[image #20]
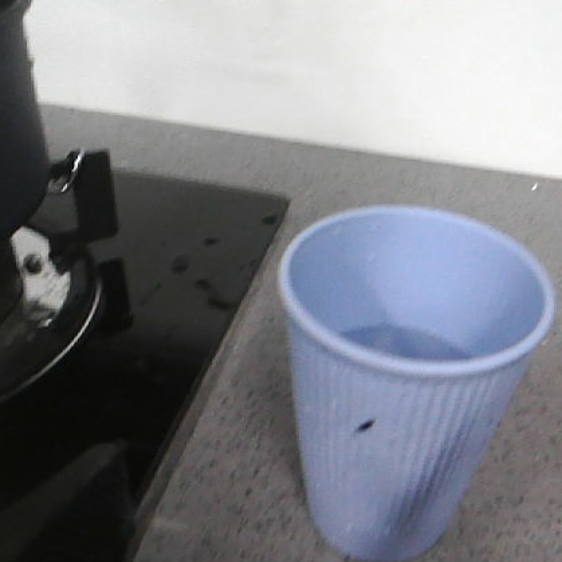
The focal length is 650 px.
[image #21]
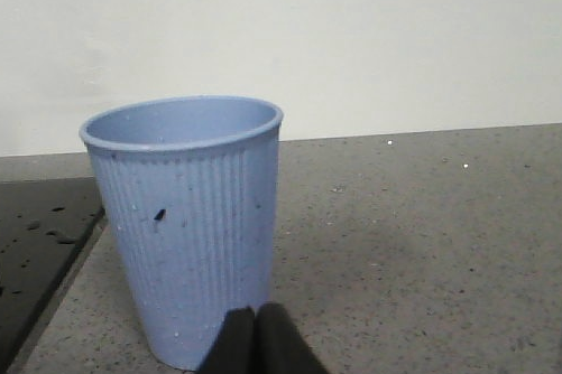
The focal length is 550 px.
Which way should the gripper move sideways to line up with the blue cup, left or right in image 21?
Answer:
left
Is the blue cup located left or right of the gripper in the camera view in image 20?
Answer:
right
